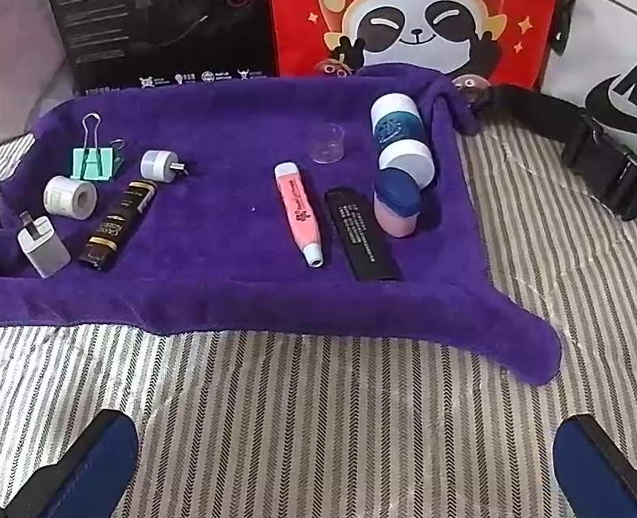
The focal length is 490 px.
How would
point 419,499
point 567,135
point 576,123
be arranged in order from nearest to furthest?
point 419,499, point 576,123, point 567,135

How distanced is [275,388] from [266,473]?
46mm

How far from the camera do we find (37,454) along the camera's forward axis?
0.23 metres

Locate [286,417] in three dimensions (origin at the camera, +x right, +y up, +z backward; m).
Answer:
(-0.017, -0.080, -0.240)

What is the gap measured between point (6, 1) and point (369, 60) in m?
0.33

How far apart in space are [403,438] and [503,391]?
0.194 ft

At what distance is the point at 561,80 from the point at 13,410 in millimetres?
476

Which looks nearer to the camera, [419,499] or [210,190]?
[419,499]

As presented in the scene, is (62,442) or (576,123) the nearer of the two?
(62,442)

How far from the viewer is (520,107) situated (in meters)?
0.37

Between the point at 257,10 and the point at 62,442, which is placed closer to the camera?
the point at 62,442

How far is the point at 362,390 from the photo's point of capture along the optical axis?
0.25 m

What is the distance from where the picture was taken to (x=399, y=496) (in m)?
0.21

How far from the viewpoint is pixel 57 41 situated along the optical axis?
40.3 centimetres

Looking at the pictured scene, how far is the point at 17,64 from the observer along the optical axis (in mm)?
376

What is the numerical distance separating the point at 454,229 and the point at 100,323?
0.725 feet

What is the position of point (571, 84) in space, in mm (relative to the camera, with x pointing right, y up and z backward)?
(210, 149, -354)

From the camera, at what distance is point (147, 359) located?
0.873 ft

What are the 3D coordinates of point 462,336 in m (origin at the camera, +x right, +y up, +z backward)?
(0.075, -0.041, -0.247)

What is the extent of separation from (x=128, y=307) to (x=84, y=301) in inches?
1.14

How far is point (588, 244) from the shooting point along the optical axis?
29.8cm

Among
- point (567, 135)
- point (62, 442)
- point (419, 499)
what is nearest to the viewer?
point (419, 499)

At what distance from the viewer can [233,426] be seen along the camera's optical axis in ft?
0.78
